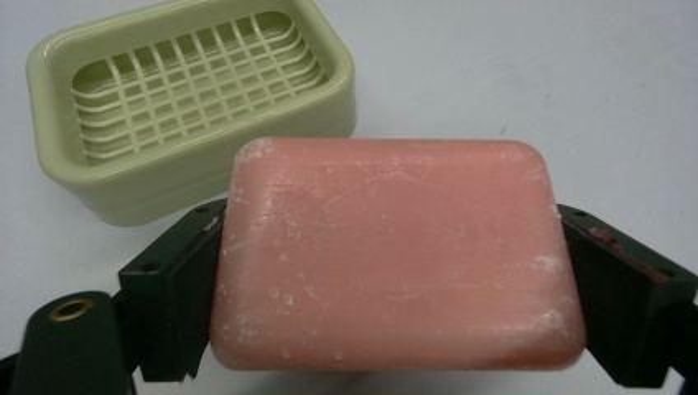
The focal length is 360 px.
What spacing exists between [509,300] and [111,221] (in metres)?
0.147

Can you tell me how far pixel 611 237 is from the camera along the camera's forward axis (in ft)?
0.237

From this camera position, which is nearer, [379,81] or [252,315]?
[252,315]

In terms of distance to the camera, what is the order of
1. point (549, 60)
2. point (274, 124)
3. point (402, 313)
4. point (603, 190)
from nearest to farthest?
point (402, 313), point (274, 124), point (603, 190), point (549, 60)

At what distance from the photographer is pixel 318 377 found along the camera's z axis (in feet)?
0.408

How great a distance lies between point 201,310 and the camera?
7.2 centimetres

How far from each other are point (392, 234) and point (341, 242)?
10mm

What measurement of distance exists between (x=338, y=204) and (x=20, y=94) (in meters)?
0.198

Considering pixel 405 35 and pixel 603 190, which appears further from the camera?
pixel 405 35

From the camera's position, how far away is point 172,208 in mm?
147

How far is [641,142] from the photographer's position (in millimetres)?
173

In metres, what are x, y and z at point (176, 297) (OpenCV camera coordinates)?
(-0.031, 0.018, 0.064)

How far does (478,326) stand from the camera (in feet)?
0.215

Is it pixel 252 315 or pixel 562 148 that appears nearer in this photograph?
pixel 252 315

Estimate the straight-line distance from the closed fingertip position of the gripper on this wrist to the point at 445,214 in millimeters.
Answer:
41

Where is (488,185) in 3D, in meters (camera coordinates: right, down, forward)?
(0.030, -0.003, 0.077)

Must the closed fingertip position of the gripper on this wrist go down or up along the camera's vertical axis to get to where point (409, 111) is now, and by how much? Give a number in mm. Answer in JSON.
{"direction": "up", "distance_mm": 51}

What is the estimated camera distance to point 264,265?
0.228ft

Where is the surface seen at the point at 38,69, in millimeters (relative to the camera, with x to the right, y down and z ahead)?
(-124, -51, 142)

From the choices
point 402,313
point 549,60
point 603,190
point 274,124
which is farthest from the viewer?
point 549,60

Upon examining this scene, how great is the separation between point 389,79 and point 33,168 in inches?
6.76

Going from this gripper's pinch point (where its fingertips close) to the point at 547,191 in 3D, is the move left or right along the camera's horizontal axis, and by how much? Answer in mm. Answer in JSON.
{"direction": "right", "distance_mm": 34}

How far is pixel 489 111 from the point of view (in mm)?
180

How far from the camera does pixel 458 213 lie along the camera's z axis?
7.4 centimetres

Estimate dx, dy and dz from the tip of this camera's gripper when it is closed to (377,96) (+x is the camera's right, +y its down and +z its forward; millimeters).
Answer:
(5, -59, 69)

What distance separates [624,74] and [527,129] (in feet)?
0.240

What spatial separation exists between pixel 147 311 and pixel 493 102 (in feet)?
0.577
